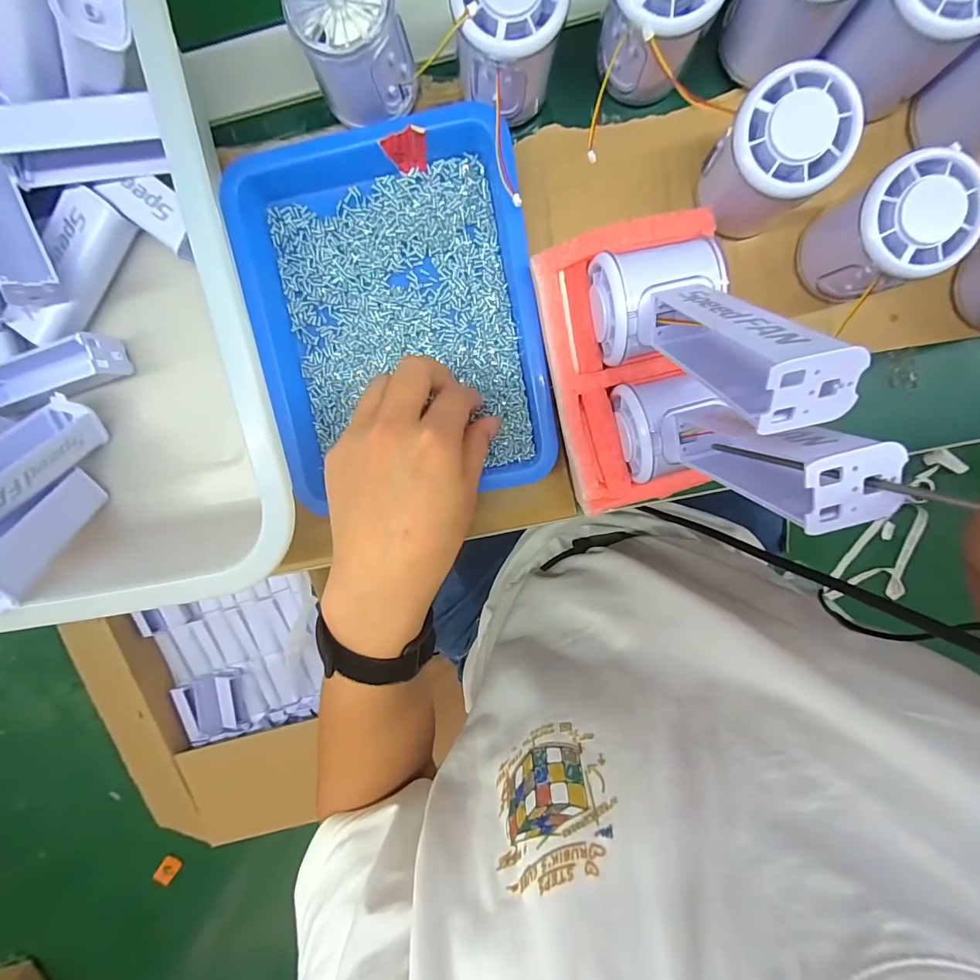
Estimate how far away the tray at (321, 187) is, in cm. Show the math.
Edges: (399, 118), (488, 490)
Real size ≈ 23.7 cm
Apparent size = sqrt((488 - 399)^2 + (490 - 118)^2) = 382 px
Focal length ≈ 440 px
Distance from the camera = focal length * real size / apparent size = 440 * 23.7 / 382 = 27.3 cm
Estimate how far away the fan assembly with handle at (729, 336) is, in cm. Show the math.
Edges: (589, 273), (858, 396)
Real size ≈ 12.9 cm
Apparent size = sqrt((858 - 589)^2 + (396 - 273)^2) = 296 px
Distance from the camera = focal length * real size / apparent size = 440 * 12.9 / 296 = 19.2 cm
